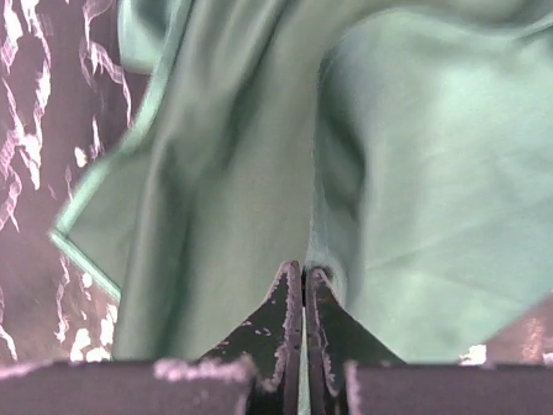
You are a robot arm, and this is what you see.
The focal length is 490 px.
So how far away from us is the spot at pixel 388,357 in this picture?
80 millimetres

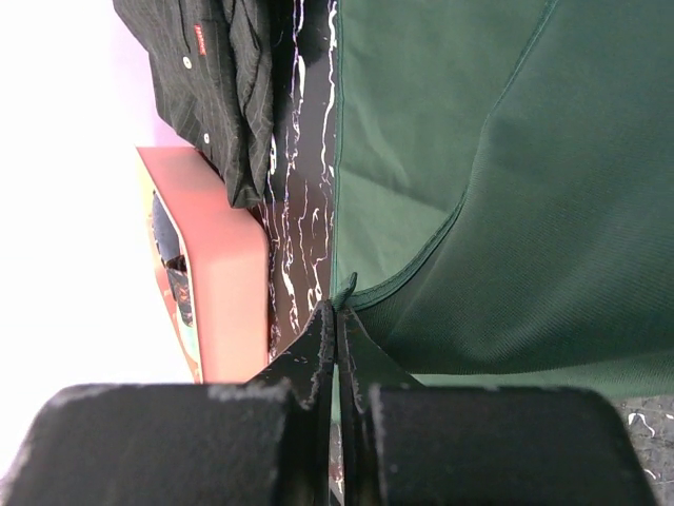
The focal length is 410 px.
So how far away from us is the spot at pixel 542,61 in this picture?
139 millimetres

